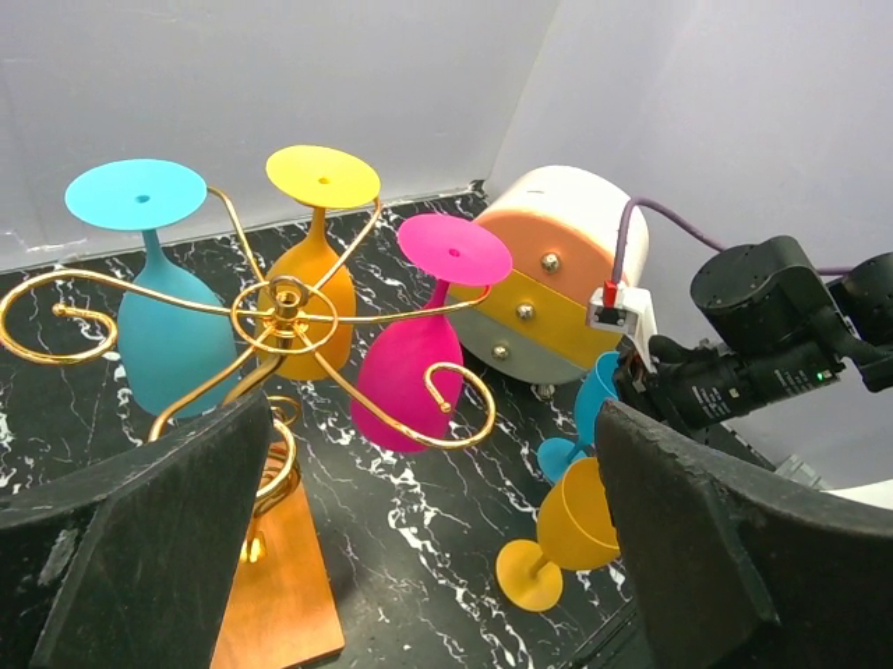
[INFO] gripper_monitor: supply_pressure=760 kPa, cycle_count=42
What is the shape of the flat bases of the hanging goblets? Round, like discs
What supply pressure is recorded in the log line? The recorded supply pressure is 760 kPa.
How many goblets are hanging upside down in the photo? Three goblets
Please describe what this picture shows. Colourful goblets hang upside down from a curled gold rack on a black marbled surface, with two more goblets, a rounded multicoloured object with metal knobs and a black robotic device to the right.
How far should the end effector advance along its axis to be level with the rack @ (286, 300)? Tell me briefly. Looks like 12.3 cm.
